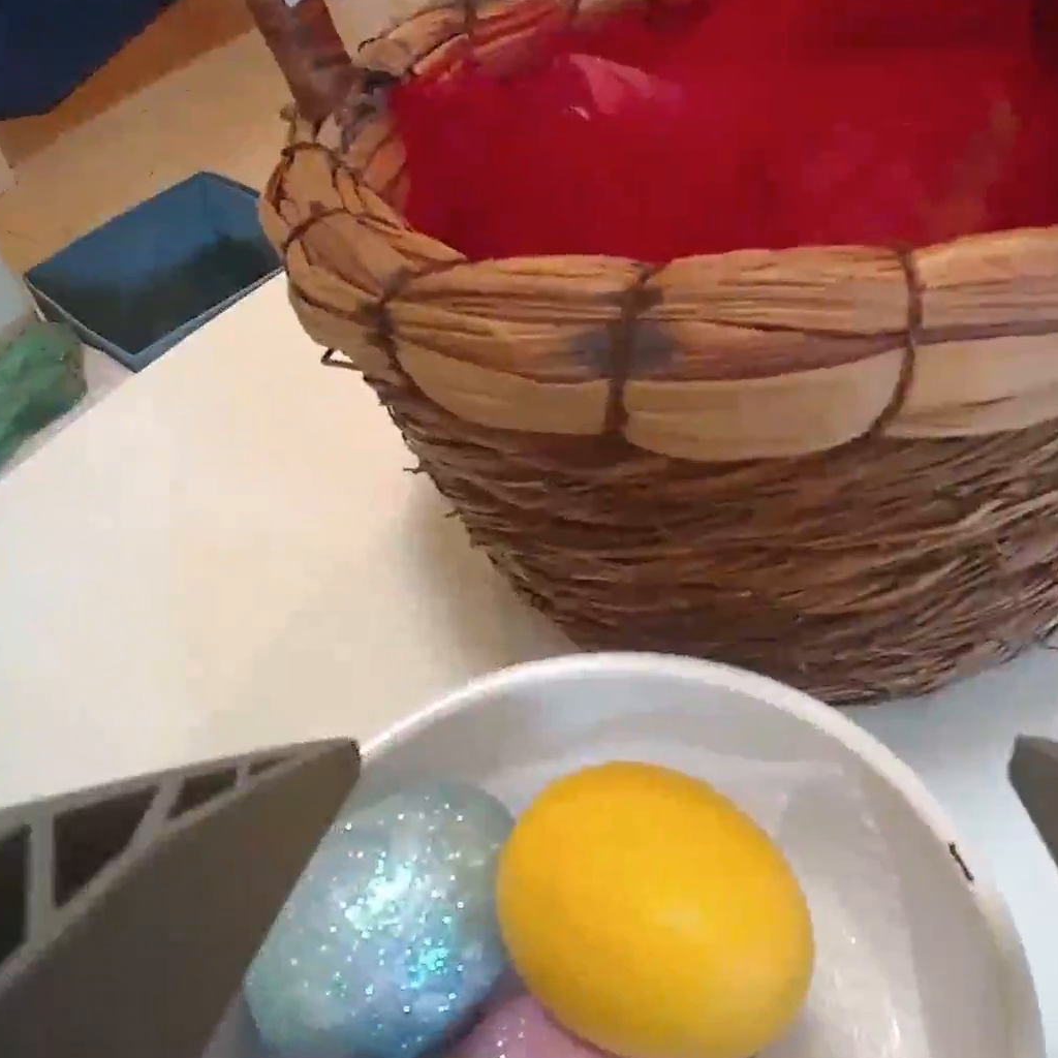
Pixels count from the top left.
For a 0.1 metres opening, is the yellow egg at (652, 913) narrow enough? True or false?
True
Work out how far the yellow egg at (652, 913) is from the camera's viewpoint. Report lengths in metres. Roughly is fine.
Close to 0.13 metres.
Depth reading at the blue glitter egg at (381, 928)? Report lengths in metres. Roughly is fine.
Around 0.15 metres.
